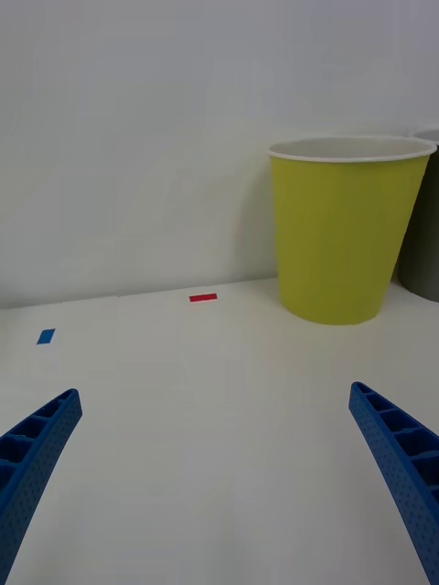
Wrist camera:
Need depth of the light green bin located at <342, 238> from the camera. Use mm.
approx. 433mm
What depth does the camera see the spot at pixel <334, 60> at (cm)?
approx. 49.8cm
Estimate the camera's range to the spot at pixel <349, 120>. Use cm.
approx. 53.8cm
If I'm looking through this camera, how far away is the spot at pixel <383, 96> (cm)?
approx. 52.9cm
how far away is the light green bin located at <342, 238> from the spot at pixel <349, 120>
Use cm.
approx. 22.7cm
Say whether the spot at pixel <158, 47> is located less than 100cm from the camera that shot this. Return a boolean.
true
